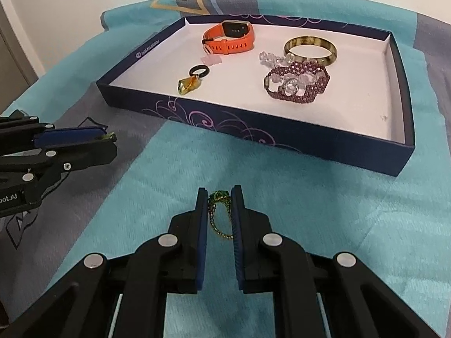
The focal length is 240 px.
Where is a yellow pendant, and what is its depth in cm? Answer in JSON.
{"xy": [191, 83], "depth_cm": 23.6}
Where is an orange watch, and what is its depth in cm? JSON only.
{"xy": [223, 44], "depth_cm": 26.8}
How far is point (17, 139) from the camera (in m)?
0.141
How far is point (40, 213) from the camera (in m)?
0.167
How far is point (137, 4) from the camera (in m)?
0.471
